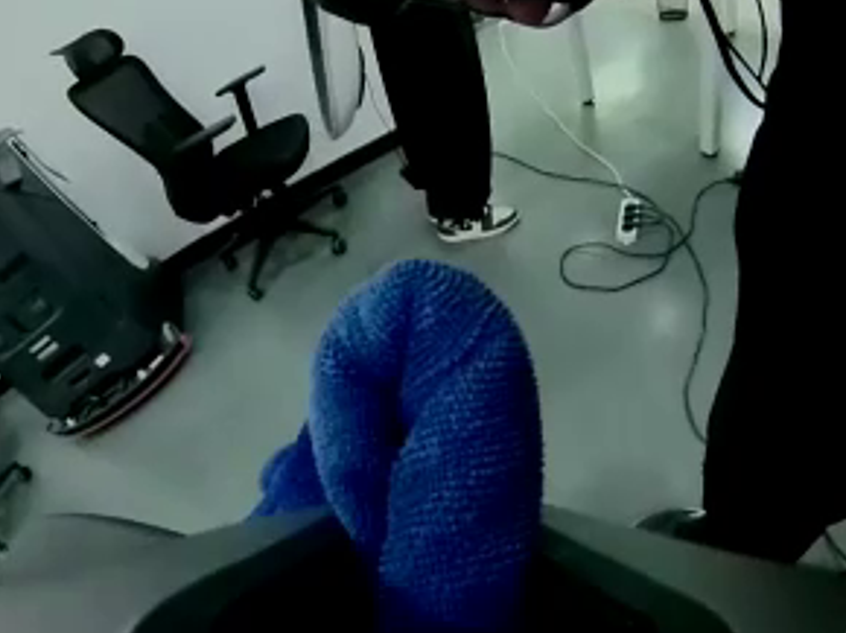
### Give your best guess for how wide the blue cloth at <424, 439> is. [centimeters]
Maybe 5.5 cm.

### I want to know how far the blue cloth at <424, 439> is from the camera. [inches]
Its depth is about 3.4 in.

